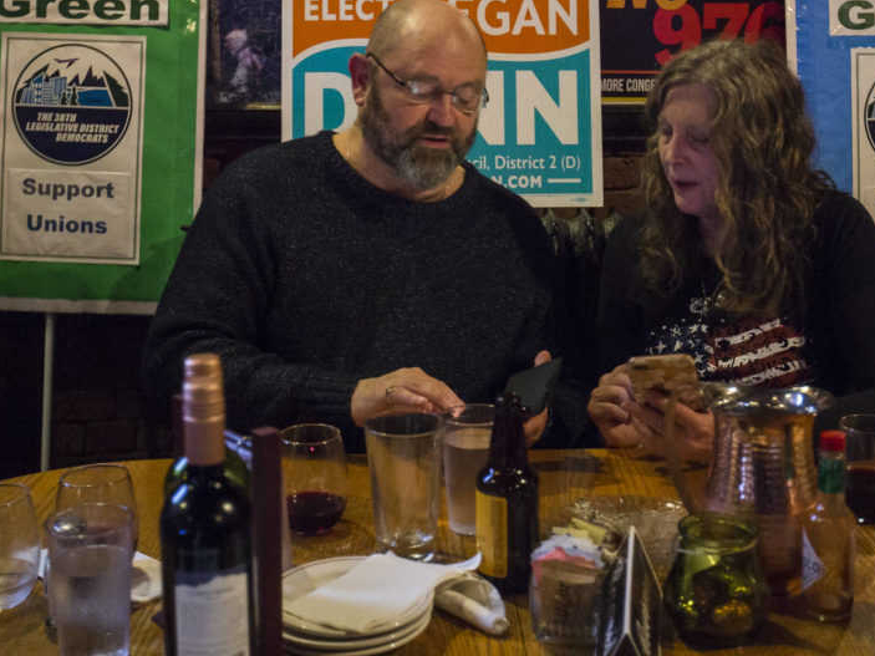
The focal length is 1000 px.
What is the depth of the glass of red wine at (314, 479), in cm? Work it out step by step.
Endpoints: (311, 423), (319, 534)
Actual size ~ 13.6 cm
Apparent size = sqrt((319 - 311)**2 + (534 - 423)**2) = 111 px
Depth = focal length * actual size / apparent size = 1000 * 13.6 / 111 = 122.5 cm
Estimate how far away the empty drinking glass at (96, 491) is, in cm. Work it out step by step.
Endpoints: (63, 473), (134, 549)
Actual size ~ 12.1 cm
Apparent size = sqrt((134 - 63)**2 + (549 - 473)**2) = 104 px
Depth = focal length * actual size / apparent size = 1000 * 12.1 / 104 = 116.3 cm
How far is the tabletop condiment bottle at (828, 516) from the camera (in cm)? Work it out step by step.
Endpoints: (829, 430), (828, 623)
Actual size ~ 20.0 cm
Apparent size = sqrt((829 - 828)**2 + (623 - 430)**2) = 193 px
Depth = focal length * actual size / apparent size = 1000 * 20.0 / 193 = 103.6 cm
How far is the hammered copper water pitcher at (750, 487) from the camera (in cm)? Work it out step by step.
Endpoints: (804, 387), (774, 594)
Actual size ~ 22.0 cm
Apparent size = sqrt((804 - 774)**2 + (594 - 387)**2) = 209 px
Depth = focal length * actual size / apparent size = 1000 * 22.0 / 209 = 105.3 cm
